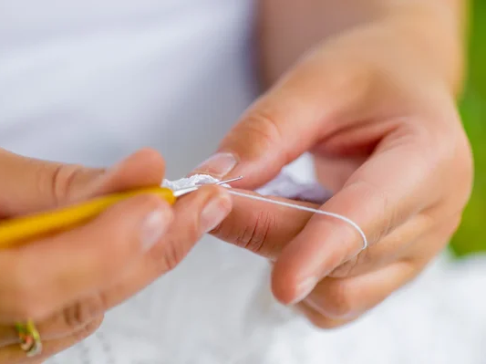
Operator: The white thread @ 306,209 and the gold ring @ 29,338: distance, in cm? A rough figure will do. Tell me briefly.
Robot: Between the white thread @ 306,209 and the gold ring @ 29,338, the distance is 11 cm.
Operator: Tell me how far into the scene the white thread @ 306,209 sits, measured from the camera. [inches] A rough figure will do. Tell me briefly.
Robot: The white thread @ 306,209 appears at a camera distance of 12 in.
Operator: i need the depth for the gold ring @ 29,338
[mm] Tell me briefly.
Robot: The depth of the gold ring @ 29,338 is 251 mm.
